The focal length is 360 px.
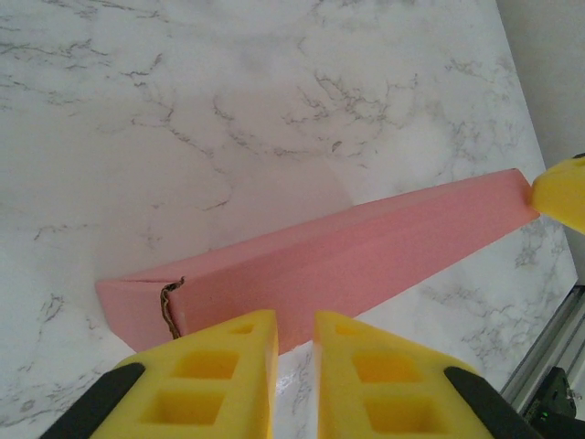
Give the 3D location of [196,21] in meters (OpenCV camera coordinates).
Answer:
(-0.065, -0.134, 0.243)

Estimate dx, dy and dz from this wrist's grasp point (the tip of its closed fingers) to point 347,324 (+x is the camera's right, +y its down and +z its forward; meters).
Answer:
(0.012, -0.006, -0.014)

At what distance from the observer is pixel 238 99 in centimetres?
25.3

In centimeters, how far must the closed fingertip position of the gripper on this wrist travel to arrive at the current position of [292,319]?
0.6

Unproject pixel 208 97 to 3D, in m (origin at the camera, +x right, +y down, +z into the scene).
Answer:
(-0.055, -0.081, 0.240)

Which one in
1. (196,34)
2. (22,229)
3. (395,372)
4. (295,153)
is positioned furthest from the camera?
(295,153)

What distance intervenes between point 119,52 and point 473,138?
0.395 meters

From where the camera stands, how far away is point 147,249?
0.205m

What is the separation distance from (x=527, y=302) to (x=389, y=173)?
0.288 meters

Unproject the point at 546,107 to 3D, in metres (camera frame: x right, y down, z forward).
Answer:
(0.406, -0.176, 0.564)

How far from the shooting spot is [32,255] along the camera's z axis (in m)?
0.174

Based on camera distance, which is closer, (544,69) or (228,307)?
(228,307)

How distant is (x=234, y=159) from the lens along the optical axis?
0.803 ft

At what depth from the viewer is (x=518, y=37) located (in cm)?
56.0

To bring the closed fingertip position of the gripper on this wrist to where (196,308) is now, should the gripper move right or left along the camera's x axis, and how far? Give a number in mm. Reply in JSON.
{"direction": "left", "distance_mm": 24}

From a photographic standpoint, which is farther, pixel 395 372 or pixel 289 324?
pixel 289 324

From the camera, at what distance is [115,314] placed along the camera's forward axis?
0.162 meters

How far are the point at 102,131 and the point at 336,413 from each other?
20.1cm

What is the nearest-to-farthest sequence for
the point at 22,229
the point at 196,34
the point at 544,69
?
the point at 22,229 → the point at 196,34 → the point at 544,69

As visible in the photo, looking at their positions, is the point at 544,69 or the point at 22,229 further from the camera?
the point at 544,69

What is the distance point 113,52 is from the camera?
209 millimetres

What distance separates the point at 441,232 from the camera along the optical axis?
0.475 ft

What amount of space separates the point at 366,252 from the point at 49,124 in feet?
0.577

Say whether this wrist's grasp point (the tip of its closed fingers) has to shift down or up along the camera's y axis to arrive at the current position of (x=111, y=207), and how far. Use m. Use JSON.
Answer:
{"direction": "up", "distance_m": 0.036}

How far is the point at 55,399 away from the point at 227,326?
149 mm

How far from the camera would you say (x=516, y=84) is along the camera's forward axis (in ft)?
1.751

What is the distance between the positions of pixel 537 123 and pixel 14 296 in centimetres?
69.8
